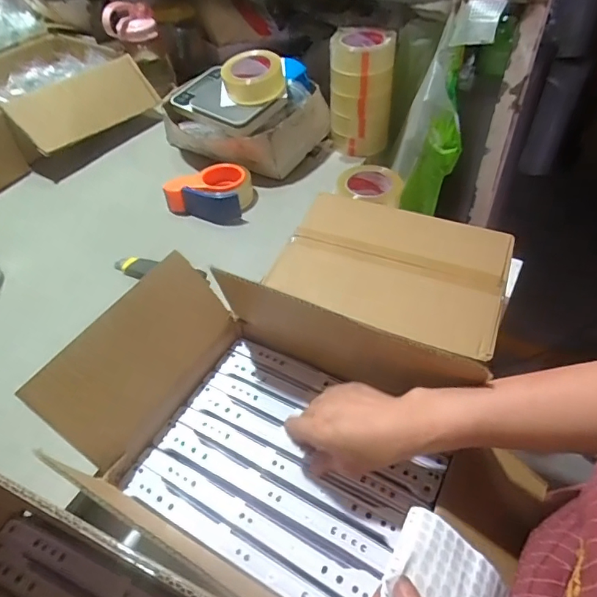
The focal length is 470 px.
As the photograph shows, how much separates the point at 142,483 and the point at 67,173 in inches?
29.42

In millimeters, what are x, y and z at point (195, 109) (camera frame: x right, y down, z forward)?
(-197, -361, 893)

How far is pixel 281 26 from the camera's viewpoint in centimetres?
136.5

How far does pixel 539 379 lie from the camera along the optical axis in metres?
0.41

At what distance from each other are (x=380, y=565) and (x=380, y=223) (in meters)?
0.47

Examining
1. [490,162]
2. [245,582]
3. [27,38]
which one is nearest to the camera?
[245,582]

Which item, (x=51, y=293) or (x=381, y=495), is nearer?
(x=381, y=495)

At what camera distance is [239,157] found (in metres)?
0.87

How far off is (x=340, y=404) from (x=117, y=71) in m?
0.93

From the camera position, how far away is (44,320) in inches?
26.79

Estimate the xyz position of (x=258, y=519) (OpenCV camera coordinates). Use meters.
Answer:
(-0.041, 0.223, 0.475)

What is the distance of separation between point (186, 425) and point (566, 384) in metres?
0.40

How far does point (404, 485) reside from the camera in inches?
19.33

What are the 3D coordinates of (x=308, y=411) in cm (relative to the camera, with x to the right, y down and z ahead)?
(1.0, 11.4, 47.0)

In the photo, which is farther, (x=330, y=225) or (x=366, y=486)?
(x=330, y=225)

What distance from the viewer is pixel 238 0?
1259 mm

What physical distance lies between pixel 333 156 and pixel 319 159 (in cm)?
4.5

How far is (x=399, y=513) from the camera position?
0.47m

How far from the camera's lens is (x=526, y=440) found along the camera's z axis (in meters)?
0.40

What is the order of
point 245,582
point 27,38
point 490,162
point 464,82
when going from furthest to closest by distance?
point 27,38, point 464,82, point 490,162, point 245,582

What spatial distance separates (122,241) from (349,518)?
0.58 meters

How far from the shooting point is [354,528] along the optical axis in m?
0.46
